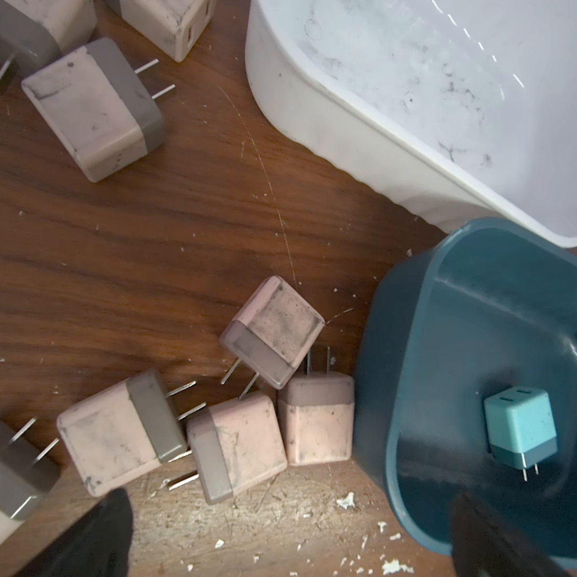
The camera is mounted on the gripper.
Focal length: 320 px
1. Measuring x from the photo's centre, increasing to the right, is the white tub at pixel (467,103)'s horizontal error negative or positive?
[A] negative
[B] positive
[B]
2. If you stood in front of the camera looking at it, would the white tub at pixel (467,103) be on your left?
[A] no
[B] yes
[B]
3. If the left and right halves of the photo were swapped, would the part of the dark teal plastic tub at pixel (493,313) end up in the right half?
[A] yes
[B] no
[B]
